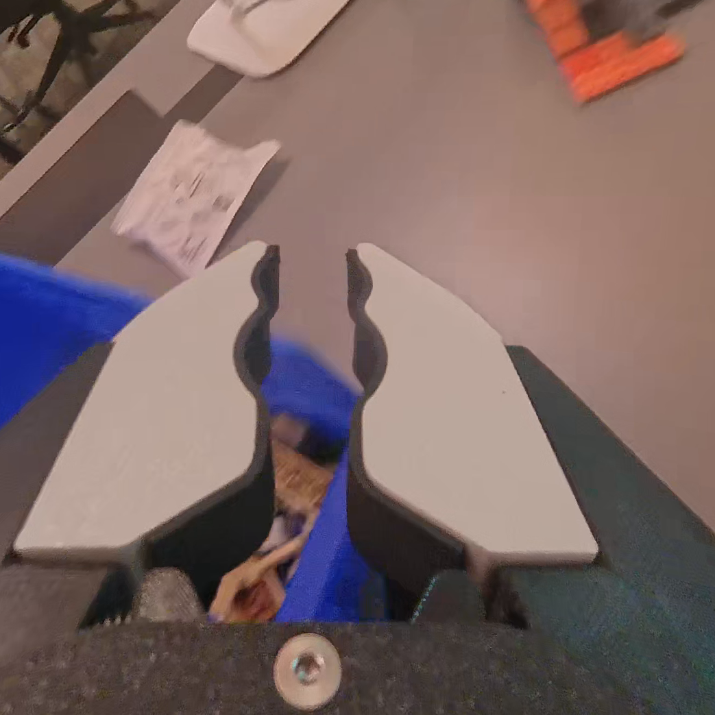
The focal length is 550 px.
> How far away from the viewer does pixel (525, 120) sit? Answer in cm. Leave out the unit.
28.8
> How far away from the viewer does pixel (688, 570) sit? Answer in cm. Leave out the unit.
6.8
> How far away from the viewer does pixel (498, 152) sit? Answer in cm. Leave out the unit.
28.8
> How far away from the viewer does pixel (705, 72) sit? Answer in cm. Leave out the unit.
25.6
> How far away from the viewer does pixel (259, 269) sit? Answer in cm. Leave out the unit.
11.2
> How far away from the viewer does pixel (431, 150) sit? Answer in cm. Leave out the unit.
30.7
